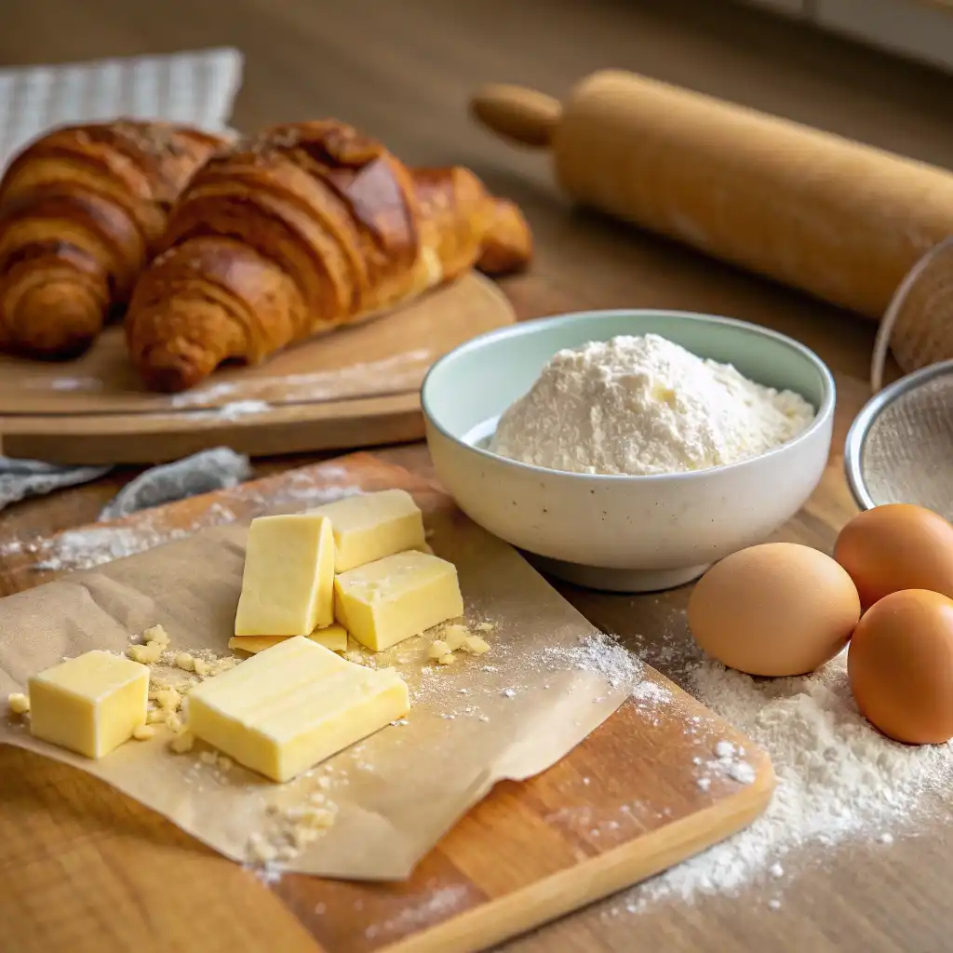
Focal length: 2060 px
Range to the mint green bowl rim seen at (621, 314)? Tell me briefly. Estimated at 761 millimeters.
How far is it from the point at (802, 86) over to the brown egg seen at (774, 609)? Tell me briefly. 559 millimeters
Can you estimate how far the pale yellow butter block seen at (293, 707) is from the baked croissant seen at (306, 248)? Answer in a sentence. It's about 283 millimeters.
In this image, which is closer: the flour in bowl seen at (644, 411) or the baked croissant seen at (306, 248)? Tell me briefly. The flour in bowl.
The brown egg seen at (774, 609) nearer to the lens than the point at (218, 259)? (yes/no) yes
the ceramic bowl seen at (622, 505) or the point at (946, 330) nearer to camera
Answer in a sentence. It looks like the ceramic bowl seen at (622, 505) is nearer.
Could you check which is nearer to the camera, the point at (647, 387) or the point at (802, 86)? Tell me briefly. The point at (647, 387), I think.
